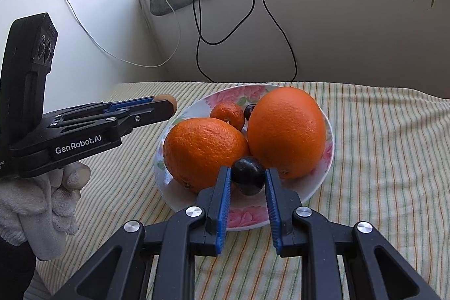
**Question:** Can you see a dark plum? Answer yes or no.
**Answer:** yes

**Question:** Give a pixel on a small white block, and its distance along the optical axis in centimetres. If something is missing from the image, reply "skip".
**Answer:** skip

